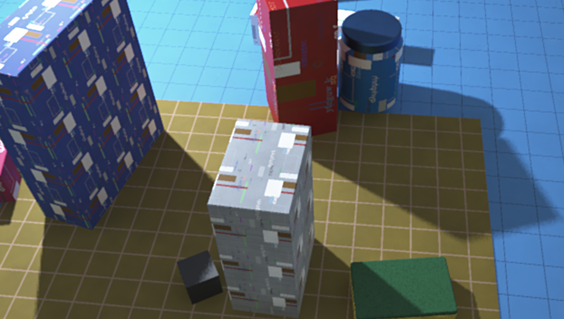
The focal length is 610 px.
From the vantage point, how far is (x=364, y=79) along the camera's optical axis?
2.379ft

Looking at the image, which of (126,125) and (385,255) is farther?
(126,125)

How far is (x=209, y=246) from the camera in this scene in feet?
2.136

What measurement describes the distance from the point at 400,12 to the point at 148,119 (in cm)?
42.0

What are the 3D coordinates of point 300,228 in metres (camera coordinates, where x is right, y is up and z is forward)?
(0.016, -0.061, 0.533)

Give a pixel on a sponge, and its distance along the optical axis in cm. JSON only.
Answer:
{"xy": [402, 294], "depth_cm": 56.7}

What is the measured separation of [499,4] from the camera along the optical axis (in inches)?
36.19

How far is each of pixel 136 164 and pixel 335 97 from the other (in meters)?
0.246

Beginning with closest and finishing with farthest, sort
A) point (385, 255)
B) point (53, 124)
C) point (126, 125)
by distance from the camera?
point (53, 124) → point (385, 255) → point (126, 125)

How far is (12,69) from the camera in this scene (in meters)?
0.524

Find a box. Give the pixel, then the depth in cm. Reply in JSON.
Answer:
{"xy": [299, 44], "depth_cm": 64.6}

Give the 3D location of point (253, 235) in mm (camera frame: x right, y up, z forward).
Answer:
(-23, -61, 494)

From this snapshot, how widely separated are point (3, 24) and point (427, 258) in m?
0.449

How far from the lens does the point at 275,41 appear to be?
635 mm

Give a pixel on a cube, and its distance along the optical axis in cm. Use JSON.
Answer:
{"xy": [199, 276], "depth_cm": 58.9}

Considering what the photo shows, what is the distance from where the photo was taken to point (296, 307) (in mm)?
571

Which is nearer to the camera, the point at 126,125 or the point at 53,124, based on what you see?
the point at 53,124

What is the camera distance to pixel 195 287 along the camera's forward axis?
58.7 cm

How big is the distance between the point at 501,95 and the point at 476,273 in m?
0.279

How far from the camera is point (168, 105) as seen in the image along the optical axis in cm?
80.3
